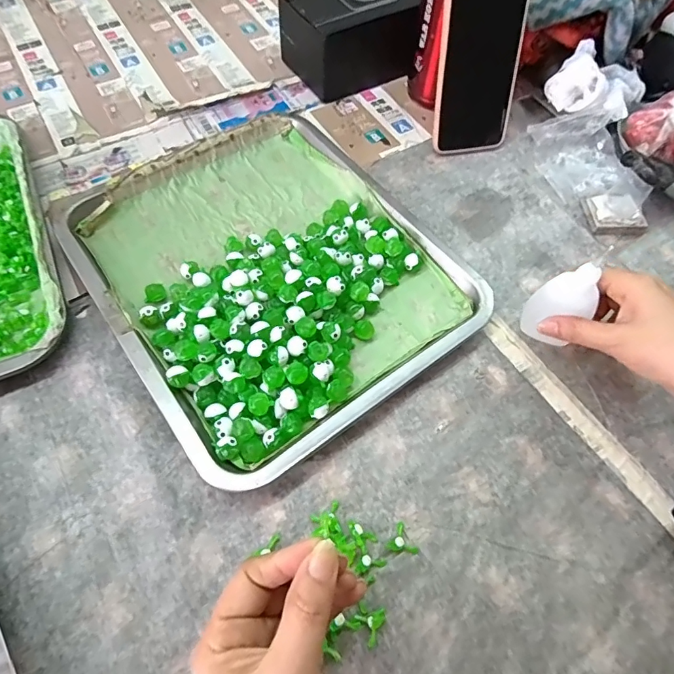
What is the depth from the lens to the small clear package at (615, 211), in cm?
43.3
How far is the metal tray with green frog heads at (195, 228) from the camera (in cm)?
38.0
